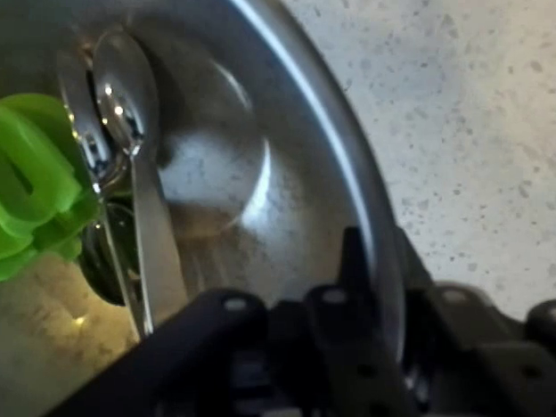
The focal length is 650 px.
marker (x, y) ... not in this picture
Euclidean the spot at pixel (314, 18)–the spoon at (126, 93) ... 9.9cm
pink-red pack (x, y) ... not visible
